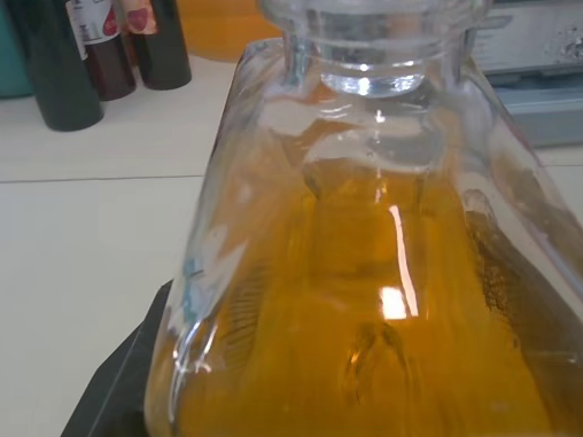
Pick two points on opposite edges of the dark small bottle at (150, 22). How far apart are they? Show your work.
Real span: about 3.5 cm
Endpoints: (128, 27), (177, 17)
Span in pixels = sqrt((177 - 128)^2 + (27 - 17)^2) = 50 px
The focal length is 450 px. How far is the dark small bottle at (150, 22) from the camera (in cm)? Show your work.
Depth = focal length * real span / span in pixels = 450 * 3.5 / 50 = 31.5 cm
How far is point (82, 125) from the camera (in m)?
0.295
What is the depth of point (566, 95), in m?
0.255
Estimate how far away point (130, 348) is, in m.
0.067
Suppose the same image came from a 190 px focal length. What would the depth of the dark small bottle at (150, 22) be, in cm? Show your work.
Depth = focal length * real span / span in pixels = 190 * 3.5 / 50 = 13.3 cm
